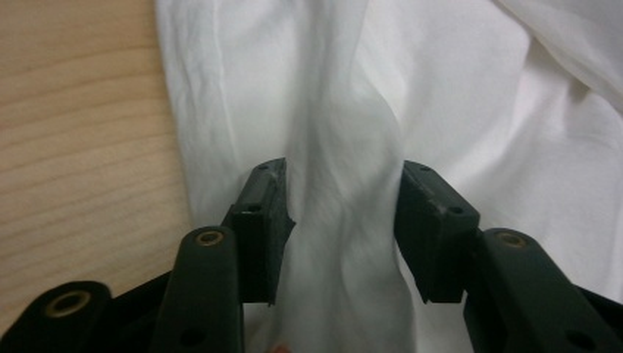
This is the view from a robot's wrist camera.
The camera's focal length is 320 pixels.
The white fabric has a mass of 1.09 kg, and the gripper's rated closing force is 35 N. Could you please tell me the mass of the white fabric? The white fabric has a mass of 1.09 kg.
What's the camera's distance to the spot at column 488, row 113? Approximately 13.2 centimeters
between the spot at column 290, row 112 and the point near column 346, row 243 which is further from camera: The spot at column 290, row 112
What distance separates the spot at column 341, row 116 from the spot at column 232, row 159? Approximately 3.8 centimeters
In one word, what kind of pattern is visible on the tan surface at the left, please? Woodgrain
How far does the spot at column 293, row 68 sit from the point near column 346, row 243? Approximately 6.9 centimeters
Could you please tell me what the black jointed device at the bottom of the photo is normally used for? It is a gripper, normally used for grasping and holding objects.
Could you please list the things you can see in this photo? A white cloth, a light wooden surface and the black jaws of a gripper are in view.
